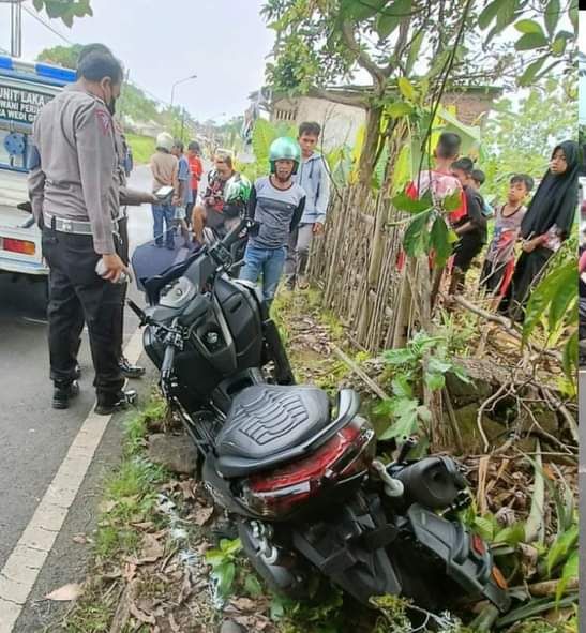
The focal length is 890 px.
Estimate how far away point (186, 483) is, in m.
3.596
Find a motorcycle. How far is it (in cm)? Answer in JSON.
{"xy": [303, 454], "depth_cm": 258.7}
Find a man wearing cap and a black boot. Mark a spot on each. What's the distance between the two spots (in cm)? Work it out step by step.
Man wearing cap: pixel (80, 227), depth ≈ 369.6 cm
Black boot: pixel (114, 402), depth ≈ 412.1 cm
Gap across the image ≈ 76.9 cm
Depth gap = 412.1 - 369.6 = 42.5 cm
Straight-line distance = √(gap across the image² + depth gap²) = √(76.9² + 42.5²) = 87.9 cm
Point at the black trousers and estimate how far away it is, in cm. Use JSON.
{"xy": [81, 309], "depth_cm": 400.0}
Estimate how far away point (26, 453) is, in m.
3.755
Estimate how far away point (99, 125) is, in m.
3.507
